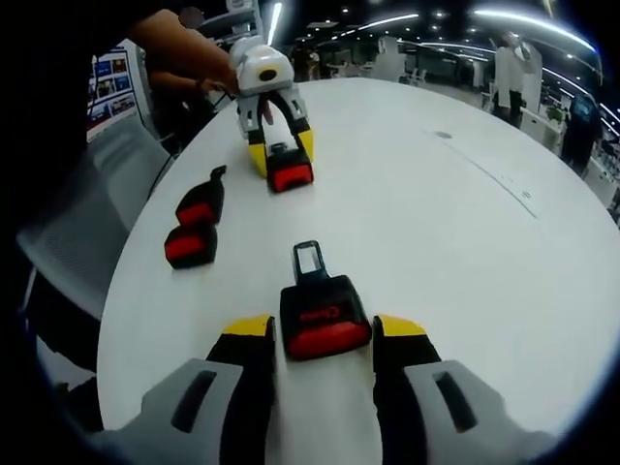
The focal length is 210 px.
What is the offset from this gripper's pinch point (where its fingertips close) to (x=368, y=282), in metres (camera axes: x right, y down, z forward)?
(0.036, -0.021, 0.024)

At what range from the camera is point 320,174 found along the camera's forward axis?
26.7 cm

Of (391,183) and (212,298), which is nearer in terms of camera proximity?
(212,298)

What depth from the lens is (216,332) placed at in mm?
131

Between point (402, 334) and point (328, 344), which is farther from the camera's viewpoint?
point (328, 344)

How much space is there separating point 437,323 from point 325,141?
1.085ft

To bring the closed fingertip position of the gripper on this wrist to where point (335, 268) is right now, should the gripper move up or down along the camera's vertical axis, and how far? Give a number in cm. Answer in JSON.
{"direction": "up", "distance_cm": 3.0}

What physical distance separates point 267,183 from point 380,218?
0.512 feet

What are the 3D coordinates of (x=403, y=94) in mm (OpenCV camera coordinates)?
(396, -614, 728)

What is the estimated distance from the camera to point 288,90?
0.24 m

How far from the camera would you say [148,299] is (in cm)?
15.2

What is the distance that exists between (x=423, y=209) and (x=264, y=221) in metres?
0.17

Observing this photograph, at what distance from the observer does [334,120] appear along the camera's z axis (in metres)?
0.44

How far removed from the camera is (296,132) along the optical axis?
0.835ft

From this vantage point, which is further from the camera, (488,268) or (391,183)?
(391,183)

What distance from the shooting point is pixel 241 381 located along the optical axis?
50mm

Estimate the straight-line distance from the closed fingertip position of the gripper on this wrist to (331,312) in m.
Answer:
0.02

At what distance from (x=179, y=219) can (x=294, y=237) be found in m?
0.13

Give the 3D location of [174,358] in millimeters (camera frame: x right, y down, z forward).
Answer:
(-116, 107, 111)

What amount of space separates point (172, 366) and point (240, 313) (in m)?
0.08

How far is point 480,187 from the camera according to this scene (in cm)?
21.5

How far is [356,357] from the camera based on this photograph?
11.1cm

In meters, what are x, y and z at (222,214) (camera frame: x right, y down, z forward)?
(-0.116, -0.018, 0.233)

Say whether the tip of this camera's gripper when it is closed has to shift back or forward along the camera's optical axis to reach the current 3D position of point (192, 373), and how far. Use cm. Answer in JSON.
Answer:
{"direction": "back", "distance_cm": 7.9}

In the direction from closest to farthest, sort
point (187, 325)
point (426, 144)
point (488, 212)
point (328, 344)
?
point (328, 344) < point (187, 325) < point (488, 212) < point (426, 144)

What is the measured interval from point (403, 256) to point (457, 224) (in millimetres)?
80

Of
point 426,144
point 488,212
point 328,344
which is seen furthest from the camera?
point 426,144
